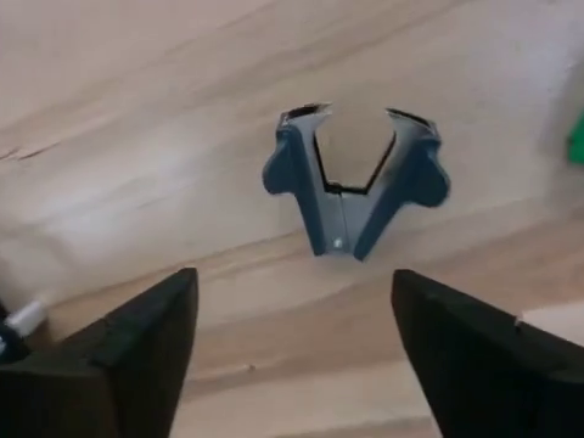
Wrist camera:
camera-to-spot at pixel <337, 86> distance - 0.14 meters
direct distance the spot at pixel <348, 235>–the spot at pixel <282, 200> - 0.03 meters
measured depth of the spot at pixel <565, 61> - 0.13 meters
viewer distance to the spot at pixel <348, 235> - 0.14 meters
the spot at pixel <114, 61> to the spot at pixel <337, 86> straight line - 0.08 meters
